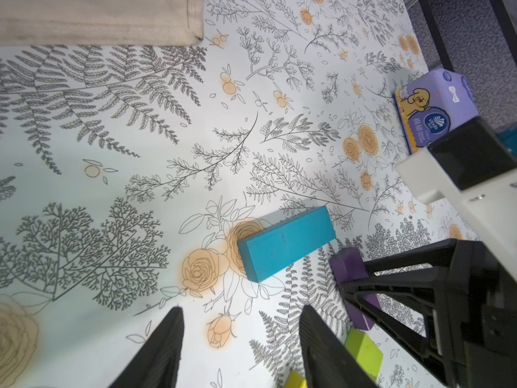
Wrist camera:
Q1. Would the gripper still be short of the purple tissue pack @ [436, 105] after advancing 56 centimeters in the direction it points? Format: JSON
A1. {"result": false}

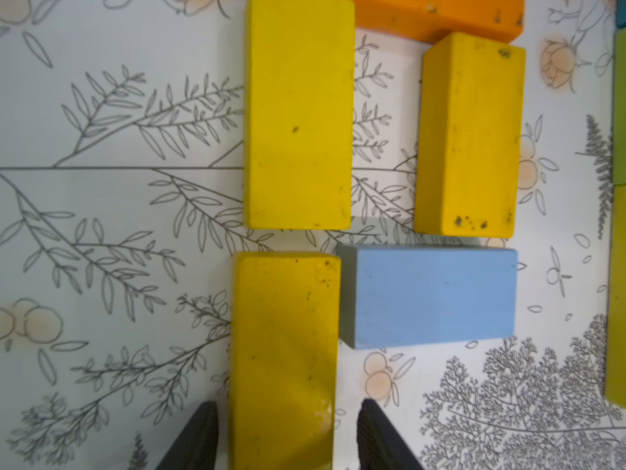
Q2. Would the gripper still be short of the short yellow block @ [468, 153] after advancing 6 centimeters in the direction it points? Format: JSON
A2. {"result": false}

